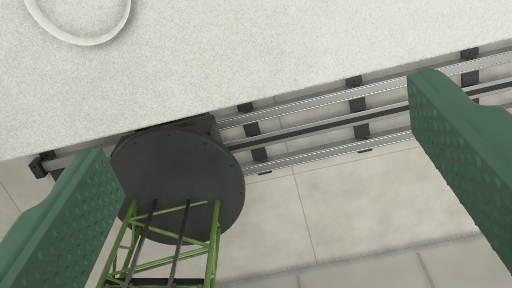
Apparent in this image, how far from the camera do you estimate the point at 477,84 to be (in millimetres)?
1541

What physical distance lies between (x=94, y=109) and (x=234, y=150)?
2.934 feet

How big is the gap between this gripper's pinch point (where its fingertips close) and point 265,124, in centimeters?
150.3

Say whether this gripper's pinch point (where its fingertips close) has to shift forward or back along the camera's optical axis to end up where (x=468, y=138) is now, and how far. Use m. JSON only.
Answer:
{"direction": "back", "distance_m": 0.050}

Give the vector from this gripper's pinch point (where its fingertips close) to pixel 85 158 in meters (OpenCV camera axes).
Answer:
(-0.057, 0.006, -0.004)

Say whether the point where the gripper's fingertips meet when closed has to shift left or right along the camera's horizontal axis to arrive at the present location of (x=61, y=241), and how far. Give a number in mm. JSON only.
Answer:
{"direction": "left", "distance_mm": 52}

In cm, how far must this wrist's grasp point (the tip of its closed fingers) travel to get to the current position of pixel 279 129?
149.5

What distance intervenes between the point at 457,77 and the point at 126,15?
1.276 meters

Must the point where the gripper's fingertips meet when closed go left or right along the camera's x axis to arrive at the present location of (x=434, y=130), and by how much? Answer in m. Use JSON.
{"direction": "right", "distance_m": 0.049}

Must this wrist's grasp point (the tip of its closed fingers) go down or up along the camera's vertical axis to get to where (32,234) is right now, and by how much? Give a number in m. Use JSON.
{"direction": "down", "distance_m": 0.024}

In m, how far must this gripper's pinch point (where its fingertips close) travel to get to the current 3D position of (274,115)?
1.443

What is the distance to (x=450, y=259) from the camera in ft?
6.013

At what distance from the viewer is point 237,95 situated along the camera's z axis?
799 millimetres

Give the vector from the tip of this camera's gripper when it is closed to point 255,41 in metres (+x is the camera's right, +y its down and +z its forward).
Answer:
(-0.001, -0.180, 0.602)

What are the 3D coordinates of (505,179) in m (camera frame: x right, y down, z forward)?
(0.048, 0.007, 0.082)

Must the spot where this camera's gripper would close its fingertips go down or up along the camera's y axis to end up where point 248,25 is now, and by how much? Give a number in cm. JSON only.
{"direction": "up", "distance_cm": 20.4}

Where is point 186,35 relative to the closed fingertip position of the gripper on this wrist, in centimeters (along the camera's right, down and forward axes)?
(-12.2, -18.9, 59.7)

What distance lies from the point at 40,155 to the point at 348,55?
141.1 centimetres

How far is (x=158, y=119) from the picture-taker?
2.700 ft

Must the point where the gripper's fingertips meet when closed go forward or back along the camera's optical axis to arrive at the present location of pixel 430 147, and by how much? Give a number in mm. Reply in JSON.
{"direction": "back", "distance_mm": 22}
